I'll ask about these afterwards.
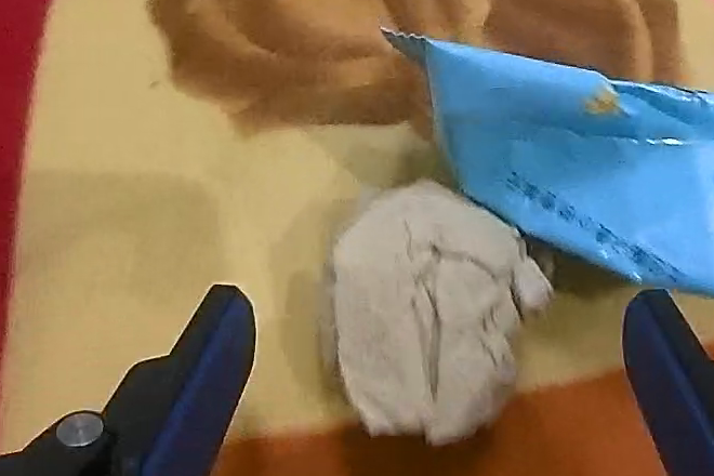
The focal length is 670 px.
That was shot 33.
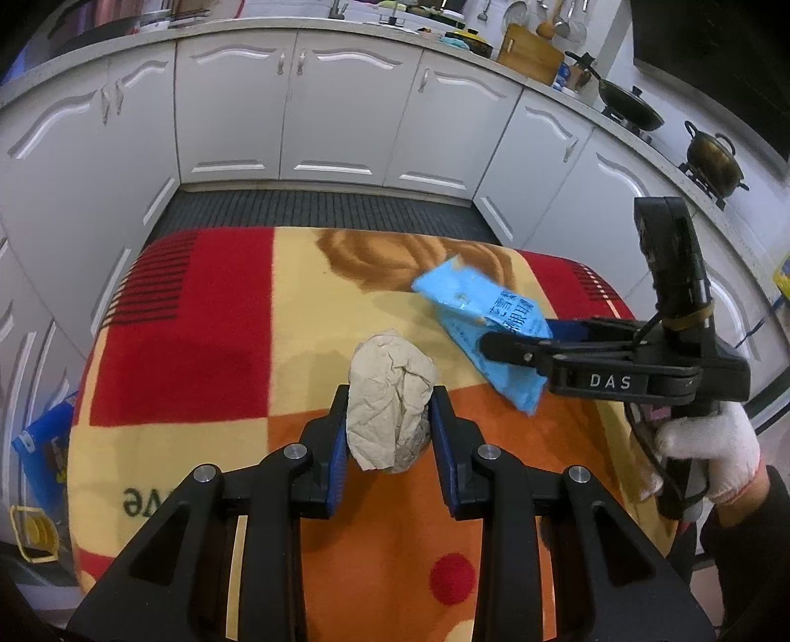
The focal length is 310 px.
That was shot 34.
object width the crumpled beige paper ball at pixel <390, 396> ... 28 millimetres
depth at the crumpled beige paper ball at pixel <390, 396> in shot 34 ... 101 millimetres
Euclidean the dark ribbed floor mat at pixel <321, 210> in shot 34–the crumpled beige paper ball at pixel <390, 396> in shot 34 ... 1181 millimetres
